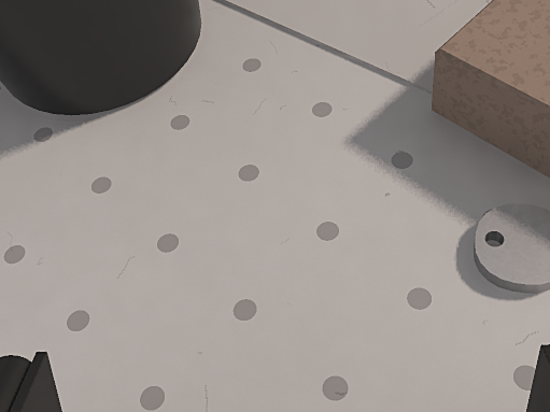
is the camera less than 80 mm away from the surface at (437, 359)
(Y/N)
N
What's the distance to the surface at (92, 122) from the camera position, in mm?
around 192 mm
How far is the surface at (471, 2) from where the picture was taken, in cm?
around 19.7 cm
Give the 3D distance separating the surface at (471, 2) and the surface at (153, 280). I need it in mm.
around 116 mm
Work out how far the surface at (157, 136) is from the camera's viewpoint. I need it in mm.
around 186 mm
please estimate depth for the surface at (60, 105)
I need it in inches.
around 7.5 in
